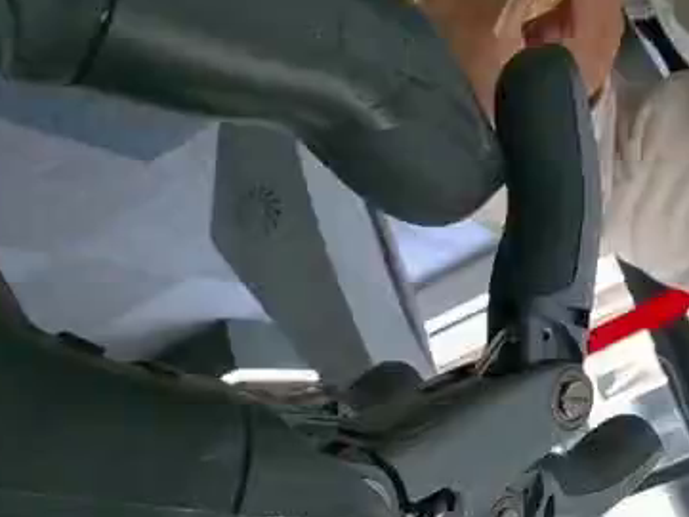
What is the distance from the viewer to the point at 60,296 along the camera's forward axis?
262.3cm

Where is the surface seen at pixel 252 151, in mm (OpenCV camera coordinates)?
(-142, -177, 1411)

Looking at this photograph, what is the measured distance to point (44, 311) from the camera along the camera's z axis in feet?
8.87

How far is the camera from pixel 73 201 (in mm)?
2179

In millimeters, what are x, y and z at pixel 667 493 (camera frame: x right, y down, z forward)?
(1341, 985, 3287)

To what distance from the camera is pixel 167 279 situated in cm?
271.7

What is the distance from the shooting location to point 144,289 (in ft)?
9.03

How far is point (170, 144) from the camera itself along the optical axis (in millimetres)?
2068

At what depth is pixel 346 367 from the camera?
49.10 inches

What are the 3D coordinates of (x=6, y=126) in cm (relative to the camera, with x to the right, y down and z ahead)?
(-68.0, -27.5, 185.8)

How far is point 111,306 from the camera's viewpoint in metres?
2.79

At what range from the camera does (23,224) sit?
87.23 inches
